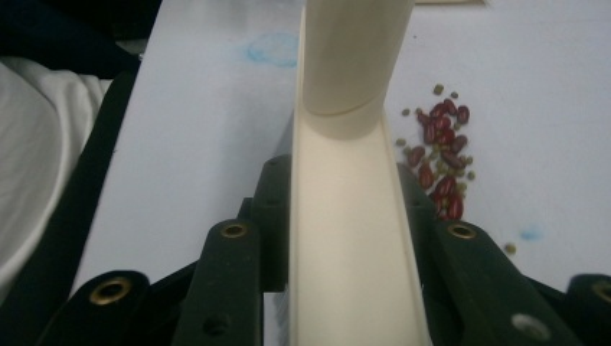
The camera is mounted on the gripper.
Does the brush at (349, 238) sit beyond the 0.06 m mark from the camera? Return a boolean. true
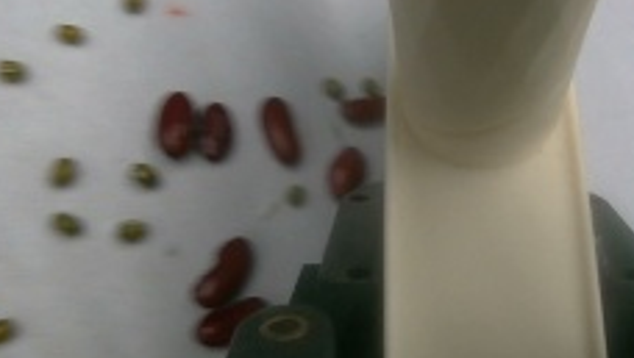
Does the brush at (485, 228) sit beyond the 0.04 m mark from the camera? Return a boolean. true
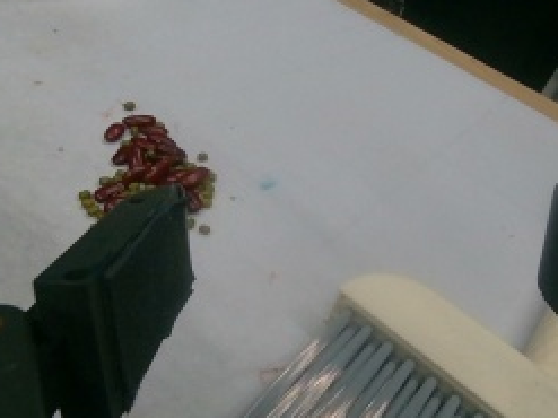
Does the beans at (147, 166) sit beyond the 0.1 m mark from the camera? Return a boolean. true
